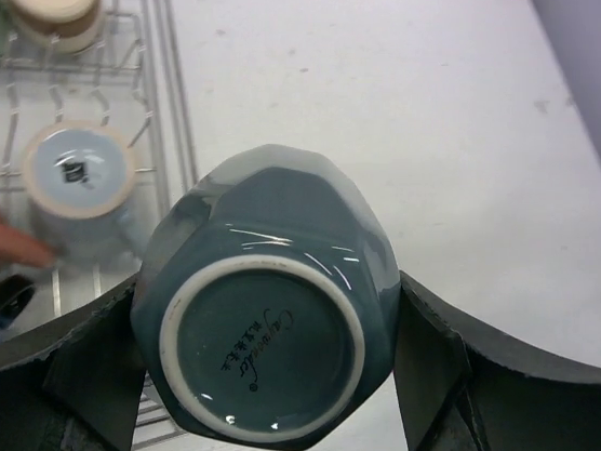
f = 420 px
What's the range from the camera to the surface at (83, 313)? 103 mm
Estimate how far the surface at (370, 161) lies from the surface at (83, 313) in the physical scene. 447 mm
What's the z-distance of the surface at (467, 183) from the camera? 575 mm
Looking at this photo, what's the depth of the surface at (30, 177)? 246 mm
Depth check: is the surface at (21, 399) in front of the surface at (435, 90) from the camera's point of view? yes
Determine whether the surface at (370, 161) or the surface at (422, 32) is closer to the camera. the surface at (370, 161)
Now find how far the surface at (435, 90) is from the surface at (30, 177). 530 mm
